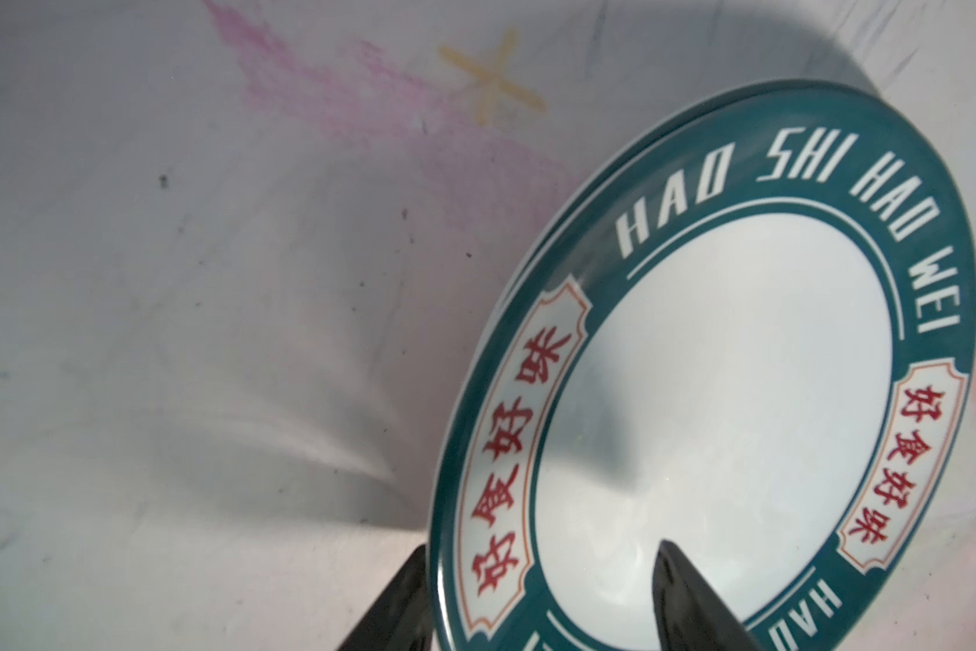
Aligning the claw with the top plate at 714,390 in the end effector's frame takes 5 cm to the right and 2 cm up.
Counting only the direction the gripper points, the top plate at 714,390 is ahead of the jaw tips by 4 cm.
